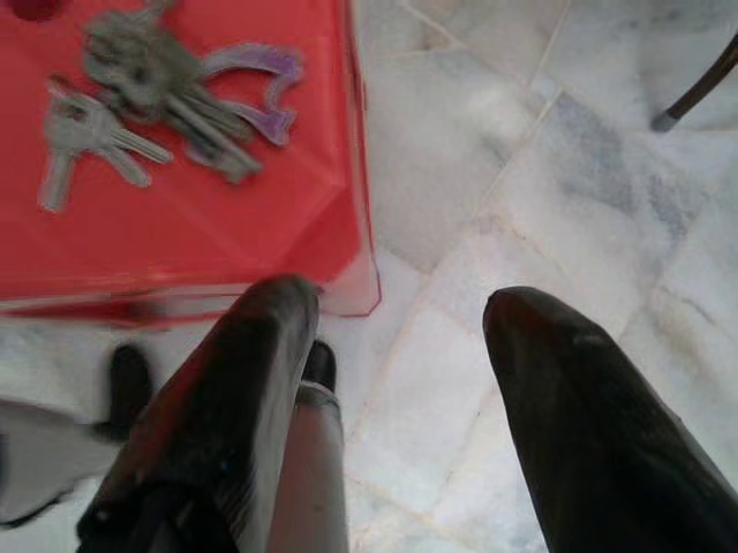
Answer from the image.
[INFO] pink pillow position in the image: Pink pillow not visible.
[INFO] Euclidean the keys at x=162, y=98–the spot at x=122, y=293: 8.2 centimetres.
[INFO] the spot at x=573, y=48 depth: 65.7 centimetres.
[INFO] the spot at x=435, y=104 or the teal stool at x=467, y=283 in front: Not visible.
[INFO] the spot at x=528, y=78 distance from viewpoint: 65.3 centimetres.
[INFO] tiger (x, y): No tiger in view.
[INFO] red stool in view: YES.
